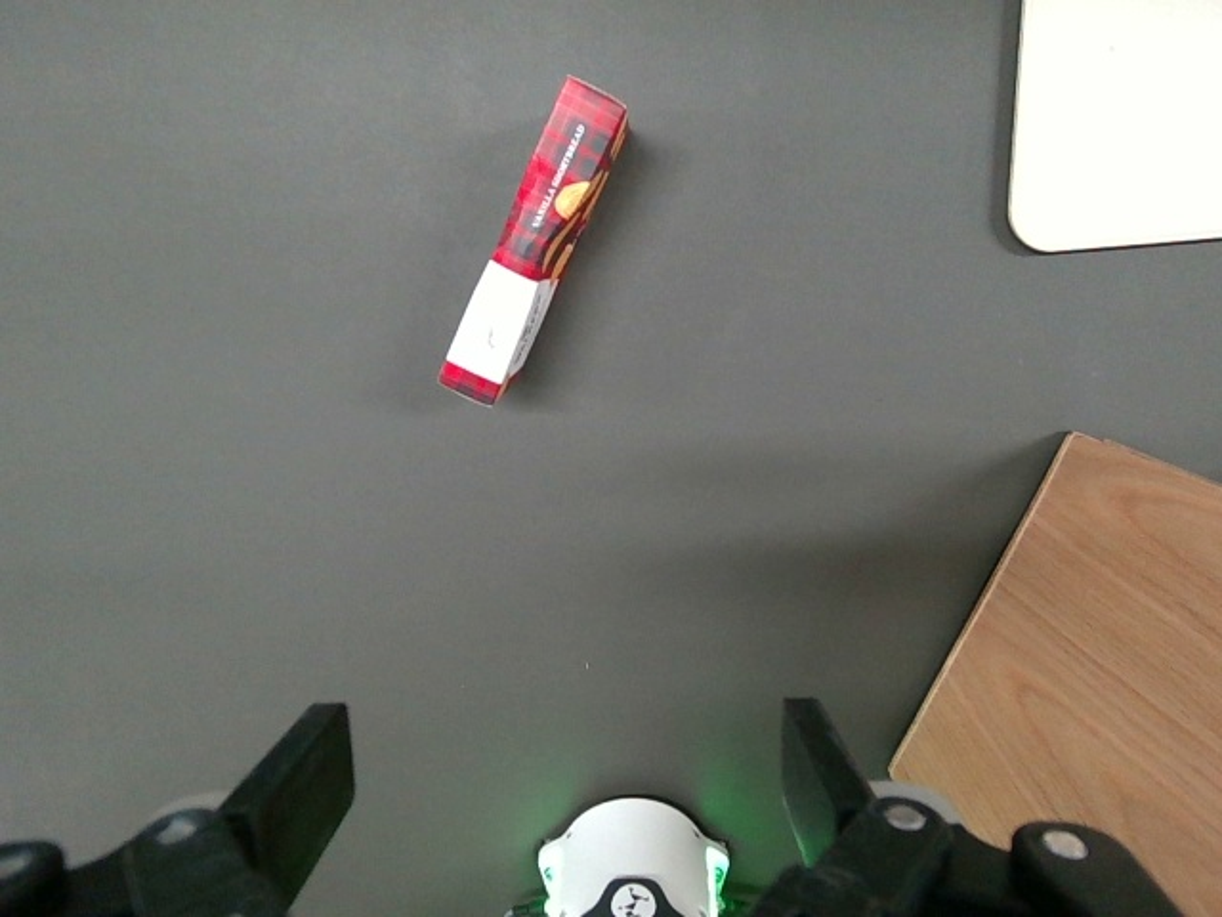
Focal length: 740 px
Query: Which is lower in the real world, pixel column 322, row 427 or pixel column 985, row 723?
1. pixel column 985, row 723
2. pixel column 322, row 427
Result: 2. pixel column 322, row 427
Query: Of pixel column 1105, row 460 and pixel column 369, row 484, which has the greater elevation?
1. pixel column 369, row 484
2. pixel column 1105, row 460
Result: 2. pixel column 1105, row 460
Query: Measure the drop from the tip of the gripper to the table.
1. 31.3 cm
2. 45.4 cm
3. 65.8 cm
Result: 2. 45.4 cm
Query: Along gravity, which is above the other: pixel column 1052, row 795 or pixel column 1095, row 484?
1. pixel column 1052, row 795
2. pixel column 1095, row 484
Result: 1. pixel column 1052, row 795
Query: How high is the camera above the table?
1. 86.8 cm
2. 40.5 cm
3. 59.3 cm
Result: 3. 59.3 cm
